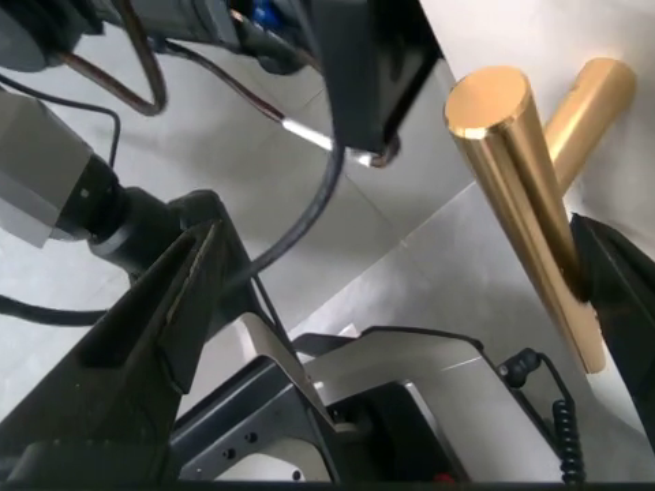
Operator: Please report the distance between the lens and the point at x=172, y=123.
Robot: It's roughly 64.1 centimeters from the lens.
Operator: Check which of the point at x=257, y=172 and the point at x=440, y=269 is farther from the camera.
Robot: My answer is the point at x=440, y=269.
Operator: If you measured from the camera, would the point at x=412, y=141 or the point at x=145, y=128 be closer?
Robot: The point at x=145, y=128 is closer.
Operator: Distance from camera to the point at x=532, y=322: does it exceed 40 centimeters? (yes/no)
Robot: yes
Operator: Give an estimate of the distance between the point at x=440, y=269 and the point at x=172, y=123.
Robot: It comes to 53.0 centimeters.
